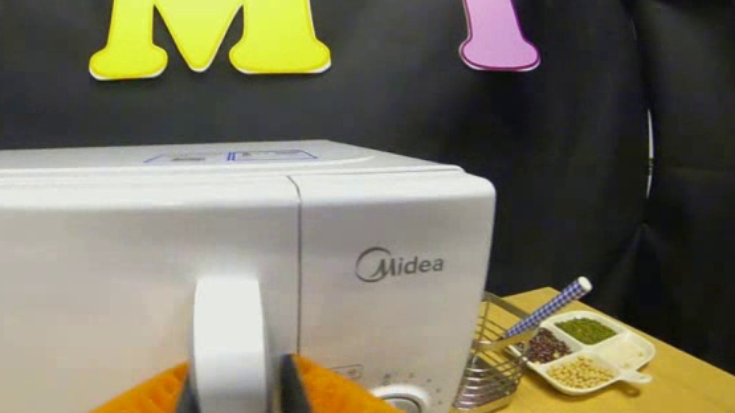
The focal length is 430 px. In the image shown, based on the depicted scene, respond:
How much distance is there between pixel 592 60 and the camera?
2.181 ft

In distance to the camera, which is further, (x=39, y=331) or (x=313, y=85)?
(x=313, y=85)

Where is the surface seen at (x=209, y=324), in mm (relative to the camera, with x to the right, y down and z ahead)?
(-43, 40, 111)

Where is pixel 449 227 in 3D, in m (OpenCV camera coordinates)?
(0.030, 0.009, 0.150)

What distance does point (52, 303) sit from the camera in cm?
10.7

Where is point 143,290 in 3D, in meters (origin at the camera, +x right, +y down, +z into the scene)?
(-0.069, 0.032, 0.117)

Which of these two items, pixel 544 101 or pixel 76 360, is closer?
pixel 76 360

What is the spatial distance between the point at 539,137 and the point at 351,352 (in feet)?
1.97

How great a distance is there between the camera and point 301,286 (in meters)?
0.14

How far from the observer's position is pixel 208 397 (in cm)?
10.8

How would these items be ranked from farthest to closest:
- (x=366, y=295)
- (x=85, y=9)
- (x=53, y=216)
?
1. (x=85, y=9)
2. (x=366, y=295)
3. (x=53, y=216)

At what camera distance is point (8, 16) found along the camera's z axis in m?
0.37

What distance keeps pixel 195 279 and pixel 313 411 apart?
0.193 ft

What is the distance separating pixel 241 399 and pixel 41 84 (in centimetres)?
54.5

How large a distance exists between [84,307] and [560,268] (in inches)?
29.16

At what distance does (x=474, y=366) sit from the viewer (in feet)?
1.06

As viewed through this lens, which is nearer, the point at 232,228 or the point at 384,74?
the point at 232,228

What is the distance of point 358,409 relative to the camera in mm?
111

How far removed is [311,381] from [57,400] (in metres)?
0.10

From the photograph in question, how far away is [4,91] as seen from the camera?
38.8 cm

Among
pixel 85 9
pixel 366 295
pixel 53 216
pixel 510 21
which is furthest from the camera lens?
pixel 510 21

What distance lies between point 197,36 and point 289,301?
1.574 ft

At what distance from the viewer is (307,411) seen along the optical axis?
0.11 meters
